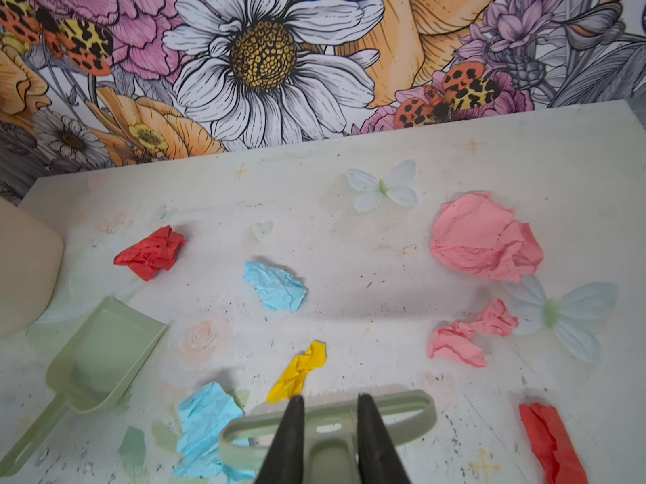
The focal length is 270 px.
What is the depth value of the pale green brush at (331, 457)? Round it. 6 cm
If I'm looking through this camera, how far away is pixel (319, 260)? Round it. 36 cm
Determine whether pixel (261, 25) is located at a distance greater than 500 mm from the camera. nope
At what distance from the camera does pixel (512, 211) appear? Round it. 29 cm
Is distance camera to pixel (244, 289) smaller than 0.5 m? yep
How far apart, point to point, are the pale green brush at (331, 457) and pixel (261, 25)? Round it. 44 cm
